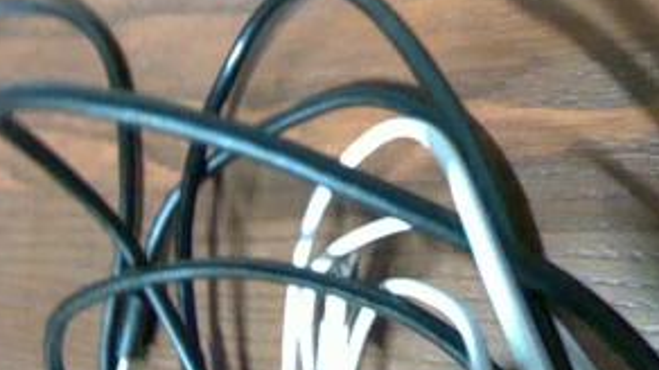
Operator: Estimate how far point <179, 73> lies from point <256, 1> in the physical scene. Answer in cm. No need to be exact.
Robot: I get 4cm.
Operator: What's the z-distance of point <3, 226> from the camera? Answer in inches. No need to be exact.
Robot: Point <3, 226> sits about 12in away.
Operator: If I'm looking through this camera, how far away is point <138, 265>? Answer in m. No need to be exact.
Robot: I'd estimate 0.23m.
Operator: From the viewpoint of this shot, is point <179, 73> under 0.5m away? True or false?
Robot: True.
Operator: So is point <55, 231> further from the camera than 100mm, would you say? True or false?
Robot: True.
